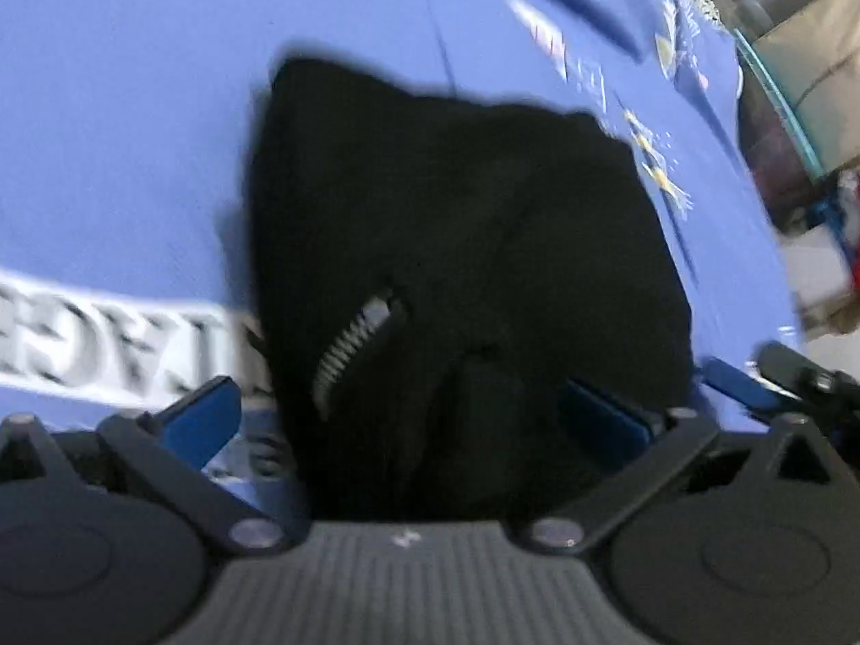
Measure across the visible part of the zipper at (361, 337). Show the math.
True size ~ 3.9 cm
Edge pixels: (313, 401), (393, 296)
Size in pixels = sqrt((393 - 313)**2 + (401 - 296)**2) = 132 px
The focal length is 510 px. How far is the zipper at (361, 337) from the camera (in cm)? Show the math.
Depth = focal length * true size / size in pixels = 510 * 3.9 / 132 = 15.1 cm
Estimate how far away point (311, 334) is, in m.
0.15
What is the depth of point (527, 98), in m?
0.36
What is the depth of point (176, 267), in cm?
15.9
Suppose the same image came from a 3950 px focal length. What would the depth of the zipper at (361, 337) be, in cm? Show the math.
Depth = focal length * true size / size in pixels = 3950 * 3.9 / 132 = 116.7 cm
